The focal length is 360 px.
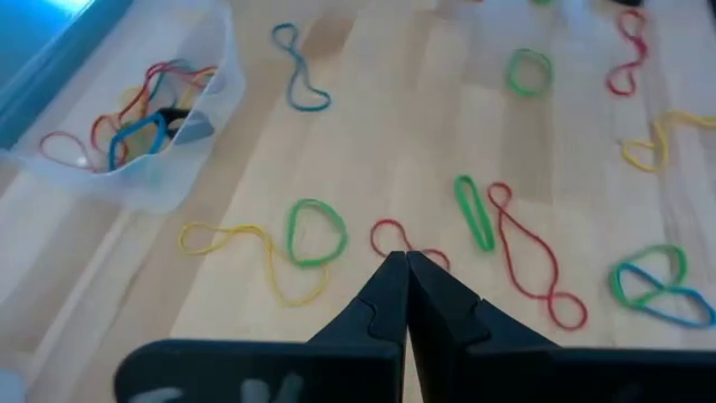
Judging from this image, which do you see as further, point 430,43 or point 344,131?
point 430,43

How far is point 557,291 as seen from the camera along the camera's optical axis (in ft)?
0.938

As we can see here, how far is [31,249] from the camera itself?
1.009 feet

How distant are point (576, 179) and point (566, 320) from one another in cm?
13.2

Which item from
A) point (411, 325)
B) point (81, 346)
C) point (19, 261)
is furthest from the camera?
point (19, 261)

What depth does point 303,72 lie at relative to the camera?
0.399 m

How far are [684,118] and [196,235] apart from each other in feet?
1.596

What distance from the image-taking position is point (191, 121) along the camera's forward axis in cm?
31.0

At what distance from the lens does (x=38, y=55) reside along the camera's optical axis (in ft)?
1.278

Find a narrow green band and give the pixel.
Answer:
(473, 211)

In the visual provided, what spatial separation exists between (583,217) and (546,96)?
0.462 ft

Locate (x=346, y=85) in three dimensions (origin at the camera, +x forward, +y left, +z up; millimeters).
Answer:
(389, 16, 129)

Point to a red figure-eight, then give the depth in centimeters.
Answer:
(531, 258), 29.9 centimeters

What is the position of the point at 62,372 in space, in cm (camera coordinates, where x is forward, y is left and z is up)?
(26.3, 22.0, -12.2)

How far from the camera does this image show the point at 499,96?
37.9 centimetres

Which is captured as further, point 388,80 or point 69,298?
point 388,80

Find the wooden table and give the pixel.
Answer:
(391,123)

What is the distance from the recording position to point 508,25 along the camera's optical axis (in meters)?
0.431

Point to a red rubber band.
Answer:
(394, 237)

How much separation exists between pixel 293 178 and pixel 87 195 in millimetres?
190

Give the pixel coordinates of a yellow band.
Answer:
[252,231]

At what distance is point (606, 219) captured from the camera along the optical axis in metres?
0.313
